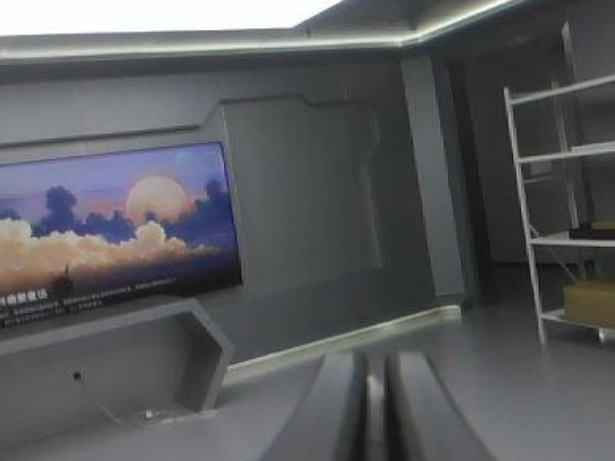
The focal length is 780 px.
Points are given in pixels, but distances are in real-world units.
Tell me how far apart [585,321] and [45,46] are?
3267 millimetres

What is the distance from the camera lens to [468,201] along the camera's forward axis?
5639 mm

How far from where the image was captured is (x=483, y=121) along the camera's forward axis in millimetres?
5623

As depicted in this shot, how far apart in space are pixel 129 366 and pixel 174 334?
0.29m

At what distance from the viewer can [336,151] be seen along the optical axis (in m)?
5.01

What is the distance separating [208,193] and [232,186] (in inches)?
8.01

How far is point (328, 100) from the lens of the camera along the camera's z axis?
499.5 centimetres

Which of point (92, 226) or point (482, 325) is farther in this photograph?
point (482, 325)

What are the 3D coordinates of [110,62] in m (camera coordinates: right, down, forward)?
(-1.024, -0.881, 4.198)

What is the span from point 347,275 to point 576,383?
1.58m

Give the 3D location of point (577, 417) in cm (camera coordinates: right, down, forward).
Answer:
(130.2, 90.2, 374.6)

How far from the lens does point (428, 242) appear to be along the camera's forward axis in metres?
5.45

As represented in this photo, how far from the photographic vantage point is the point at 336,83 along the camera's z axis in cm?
501.9

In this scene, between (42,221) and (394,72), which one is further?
(394,72)

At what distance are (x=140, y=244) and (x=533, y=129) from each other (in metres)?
2.60

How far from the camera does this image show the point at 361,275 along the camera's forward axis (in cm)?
513.2

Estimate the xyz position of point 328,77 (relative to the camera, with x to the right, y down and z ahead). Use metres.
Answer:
(0.132, -0.983, 4.993)

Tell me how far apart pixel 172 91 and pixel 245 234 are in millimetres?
922

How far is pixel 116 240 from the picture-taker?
4.22 metres

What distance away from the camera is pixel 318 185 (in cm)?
495.9
